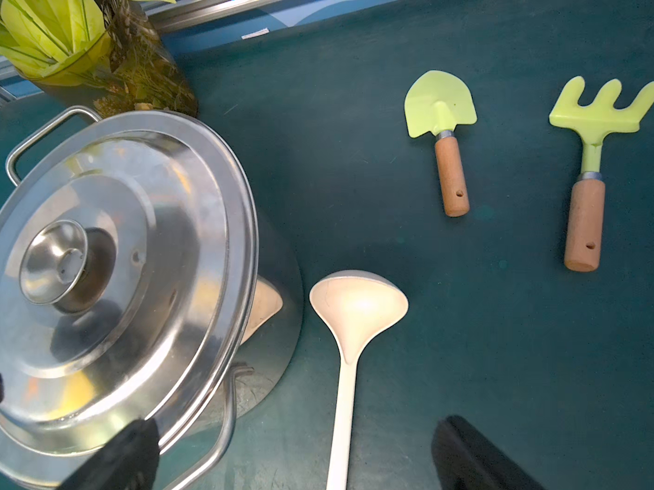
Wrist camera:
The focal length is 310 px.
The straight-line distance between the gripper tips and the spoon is 0.222 metres.
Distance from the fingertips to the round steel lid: 0.153 metres.
